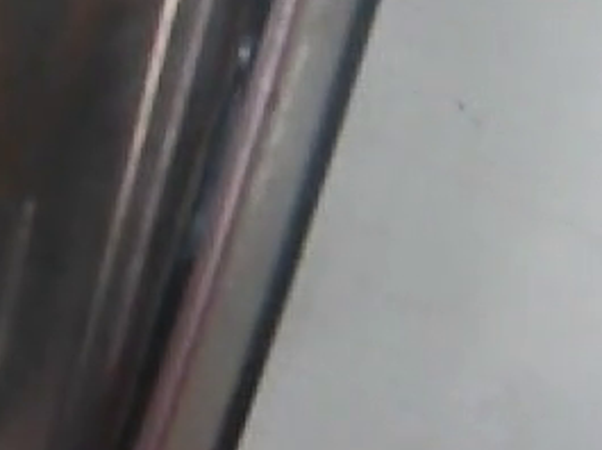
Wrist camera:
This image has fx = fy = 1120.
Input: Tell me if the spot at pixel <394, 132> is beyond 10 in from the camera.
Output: No
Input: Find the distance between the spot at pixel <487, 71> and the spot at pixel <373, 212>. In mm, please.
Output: ~31 mm
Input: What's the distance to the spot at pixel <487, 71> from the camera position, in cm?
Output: ~19.4 cm
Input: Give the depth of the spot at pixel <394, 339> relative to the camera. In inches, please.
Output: ~7.8 in
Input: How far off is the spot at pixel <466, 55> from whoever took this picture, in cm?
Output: ~19.3 cm
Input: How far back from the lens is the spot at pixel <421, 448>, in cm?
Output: ~20.3 cm
